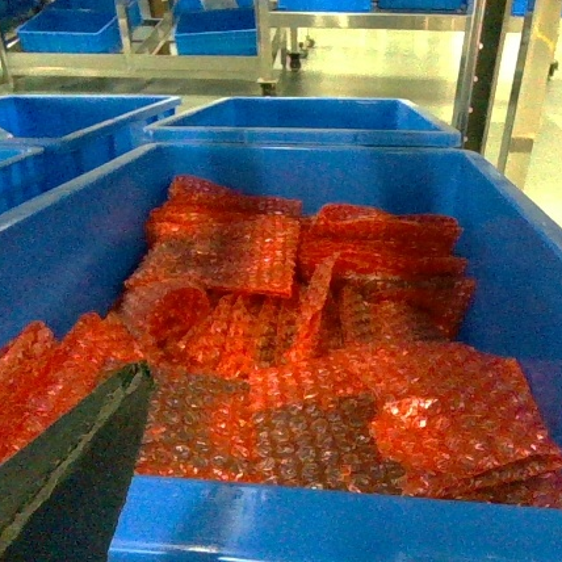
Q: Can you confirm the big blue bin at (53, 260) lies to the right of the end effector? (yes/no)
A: No
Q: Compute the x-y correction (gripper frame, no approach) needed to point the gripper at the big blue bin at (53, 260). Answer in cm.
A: 18.9cm to the left, 11.3cm down
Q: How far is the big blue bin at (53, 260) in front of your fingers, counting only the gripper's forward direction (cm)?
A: ~23.4cm
